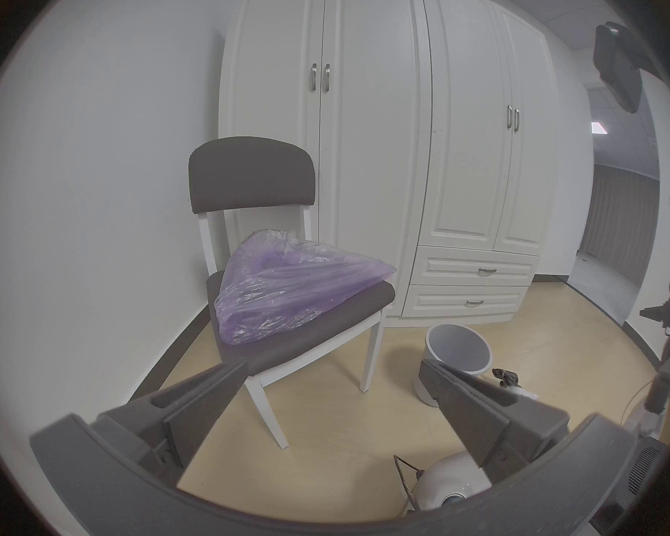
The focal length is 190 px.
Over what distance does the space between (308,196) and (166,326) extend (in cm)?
79.5

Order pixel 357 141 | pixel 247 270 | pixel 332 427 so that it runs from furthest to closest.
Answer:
1. pixel 357 141
2. pixel 332 427
3. pixel 247 270

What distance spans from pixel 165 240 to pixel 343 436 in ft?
3.21

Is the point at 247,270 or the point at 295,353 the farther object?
the point at 247,270

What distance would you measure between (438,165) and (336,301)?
0.64 meters

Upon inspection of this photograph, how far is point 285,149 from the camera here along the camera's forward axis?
51.1 cm

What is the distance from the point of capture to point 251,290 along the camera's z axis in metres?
0.28

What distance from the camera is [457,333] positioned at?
0.60 m

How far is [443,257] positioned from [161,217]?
118.8cm

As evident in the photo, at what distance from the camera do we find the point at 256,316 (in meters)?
0.25

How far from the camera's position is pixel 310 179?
0.59 metres

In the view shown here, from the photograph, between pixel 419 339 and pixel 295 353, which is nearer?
pixel 295 353

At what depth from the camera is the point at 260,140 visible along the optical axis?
458mm

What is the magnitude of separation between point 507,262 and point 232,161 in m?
1.20

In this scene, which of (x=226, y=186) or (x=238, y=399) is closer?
(x=226, y=186)

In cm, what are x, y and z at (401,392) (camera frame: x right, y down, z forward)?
(24.5, 45.7, 60.3)

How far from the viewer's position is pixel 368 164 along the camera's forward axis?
2.023ft

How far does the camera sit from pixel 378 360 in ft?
2.45

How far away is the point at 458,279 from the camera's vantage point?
0.79m

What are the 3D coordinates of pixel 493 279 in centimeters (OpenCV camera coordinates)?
(79.7, 5.6, 78.7)

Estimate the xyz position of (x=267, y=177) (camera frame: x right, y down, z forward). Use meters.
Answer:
(-0.193, -0.261, 0.502)

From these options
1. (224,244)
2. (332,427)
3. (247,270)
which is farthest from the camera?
(224,244)

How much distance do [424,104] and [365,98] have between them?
21.5 centimetres
